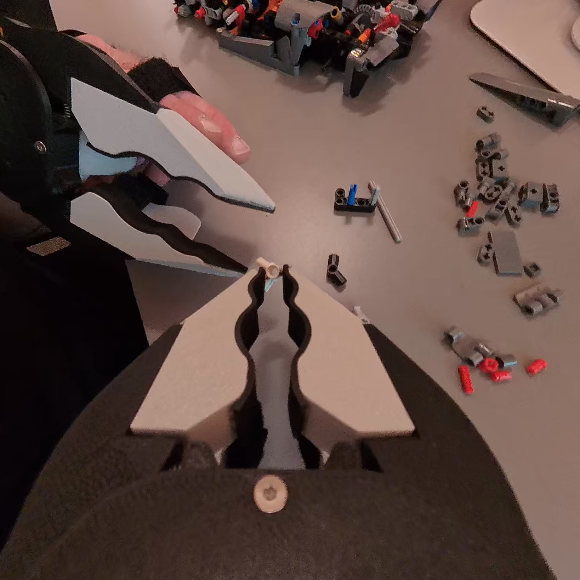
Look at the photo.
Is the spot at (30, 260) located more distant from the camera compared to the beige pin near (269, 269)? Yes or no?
Yes.
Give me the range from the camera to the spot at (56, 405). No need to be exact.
19 centimetres, roughly.
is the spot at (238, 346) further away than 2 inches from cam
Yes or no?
Yes.
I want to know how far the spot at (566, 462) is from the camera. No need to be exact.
Its depth is about 16 centimetres.
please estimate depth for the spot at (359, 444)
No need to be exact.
6 centimetres from the camera.
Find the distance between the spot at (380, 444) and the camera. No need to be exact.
About 6 centimetres from the camera.
